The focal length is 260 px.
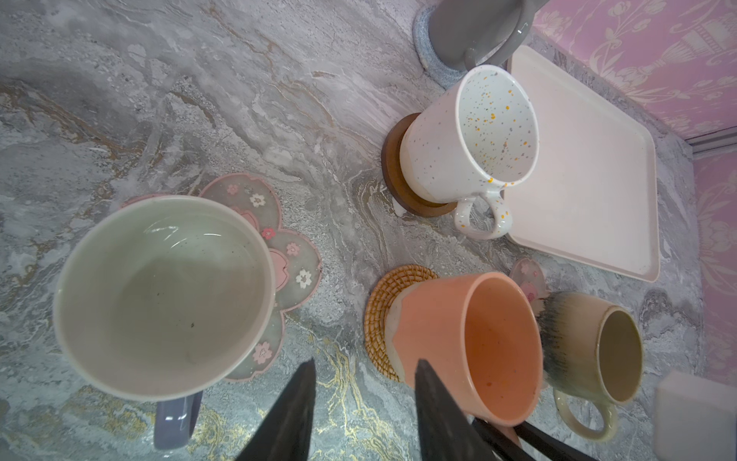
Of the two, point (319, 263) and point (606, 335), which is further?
point (606, 335)

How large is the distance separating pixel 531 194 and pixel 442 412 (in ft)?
1.21

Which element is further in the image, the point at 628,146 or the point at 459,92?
the point at 628,146

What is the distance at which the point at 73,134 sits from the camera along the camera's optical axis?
0.596ft

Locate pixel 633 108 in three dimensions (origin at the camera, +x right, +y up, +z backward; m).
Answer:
(0.523, 0.214, -0.505)

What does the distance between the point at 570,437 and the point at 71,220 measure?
0.57 metres

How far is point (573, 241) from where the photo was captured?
0.38 metres

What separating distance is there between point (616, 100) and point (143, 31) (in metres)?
0.70

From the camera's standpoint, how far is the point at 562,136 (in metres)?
0.40

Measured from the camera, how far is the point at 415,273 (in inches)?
10.66

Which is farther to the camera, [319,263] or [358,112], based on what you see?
[358,112]

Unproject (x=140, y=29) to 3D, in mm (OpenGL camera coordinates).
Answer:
(-177, 145, -203)

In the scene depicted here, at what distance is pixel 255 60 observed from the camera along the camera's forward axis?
23.5 centimetres

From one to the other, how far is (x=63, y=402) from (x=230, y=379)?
0.10 meters

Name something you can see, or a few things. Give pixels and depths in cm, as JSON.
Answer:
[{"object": "lavender mug", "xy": [163, 295], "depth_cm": 19.1}, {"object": "tan rattan coaster", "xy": [380, 315], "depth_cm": 25.1}, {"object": "squat beige mug", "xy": [590, 359], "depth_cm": 23.6}]

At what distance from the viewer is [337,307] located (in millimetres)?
241

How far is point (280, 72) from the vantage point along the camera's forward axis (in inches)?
9.56

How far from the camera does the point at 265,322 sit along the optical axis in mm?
132
